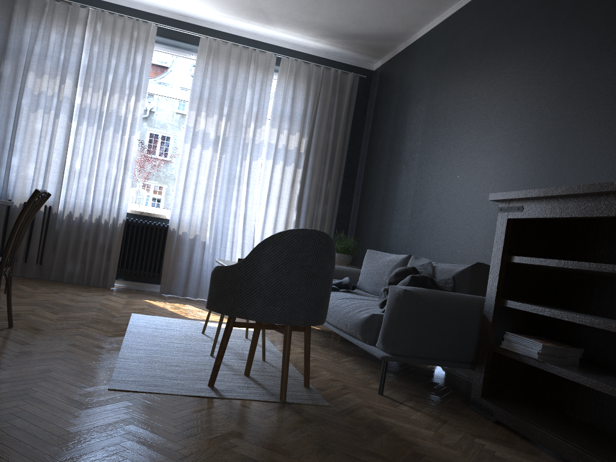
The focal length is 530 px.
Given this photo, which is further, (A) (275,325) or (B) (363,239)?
(B) (363,239)

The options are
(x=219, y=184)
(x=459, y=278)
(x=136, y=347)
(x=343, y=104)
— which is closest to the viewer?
(x=136, y=347)

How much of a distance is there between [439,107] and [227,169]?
235 cm

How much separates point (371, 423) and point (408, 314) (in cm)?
67

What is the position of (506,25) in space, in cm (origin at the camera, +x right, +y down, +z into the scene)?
(143, -155, 385)

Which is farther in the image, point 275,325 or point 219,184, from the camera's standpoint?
point 219,184

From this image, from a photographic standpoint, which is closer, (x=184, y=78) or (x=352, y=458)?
(x=352, y=458)

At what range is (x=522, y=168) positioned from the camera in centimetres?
342

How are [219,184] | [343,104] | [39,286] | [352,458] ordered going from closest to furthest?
[352,458] → [39,286] → [219,184] → [343,104]

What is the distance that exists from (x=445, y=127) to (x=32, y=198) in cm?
318

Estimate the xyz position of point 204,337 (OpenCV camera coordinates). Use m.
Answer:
(-0.72, 0.67, 3.68)

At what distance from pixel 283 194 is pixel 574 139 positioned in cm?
340

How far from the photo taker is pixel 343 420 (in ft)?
7.67

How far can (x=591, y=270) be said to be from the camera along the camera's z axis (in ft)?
7.40

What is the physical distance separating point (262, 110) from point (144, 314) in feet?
8.80

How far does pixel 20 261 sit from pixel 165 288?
141 cm

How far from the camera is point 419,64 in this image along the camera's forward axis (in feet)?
17.0

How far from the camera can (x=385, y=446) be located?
6.84ft

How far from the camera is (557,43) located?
10.8ft

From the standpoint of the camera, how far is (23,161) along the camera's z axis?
5234mm

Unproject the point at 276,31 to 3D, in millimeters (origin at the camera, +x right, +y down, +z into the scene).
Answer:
(-344, -2264, 5807)

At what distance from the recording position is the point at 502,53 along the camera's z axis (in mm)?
3848

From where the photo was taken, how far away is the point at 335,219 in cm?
616
